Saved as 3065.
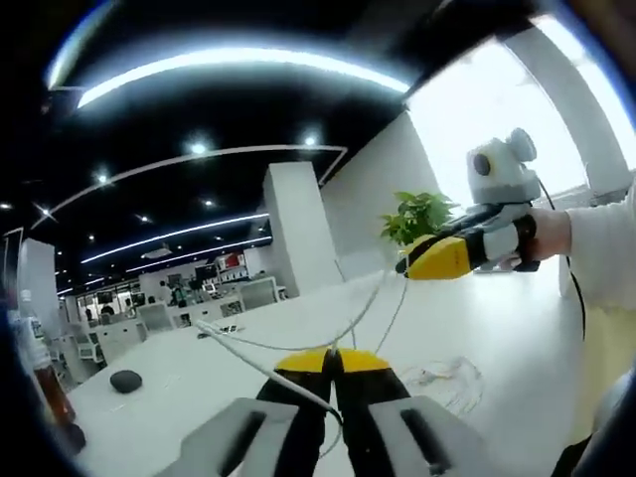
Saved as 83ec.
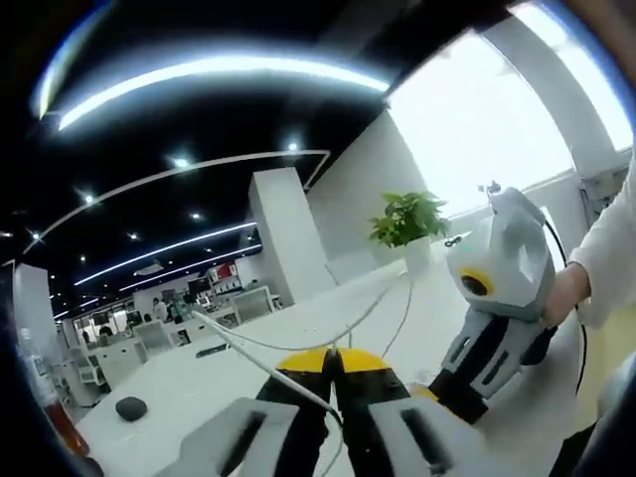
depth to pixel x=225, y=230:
435 centimetres
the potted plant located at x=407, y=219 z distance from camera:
79 centimetres
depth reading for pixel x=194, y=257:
455 centimetres
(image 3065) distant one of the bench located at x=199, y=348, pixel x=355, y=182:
pixel x=355, y=182
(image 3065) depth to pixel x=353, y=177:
324 centimetres
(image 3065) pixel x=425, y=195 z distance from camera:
81 centimetres
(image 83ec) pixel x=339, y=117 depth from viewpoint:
242 centimetres
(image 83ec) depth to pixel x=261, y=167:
300 centimetres
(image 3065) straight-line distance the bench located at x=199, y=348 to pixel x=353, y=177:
322 centimetres
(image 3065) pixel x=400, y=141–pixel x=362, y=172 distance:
86 centimetres
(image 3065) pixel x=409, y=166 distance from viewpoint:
228 centimetres
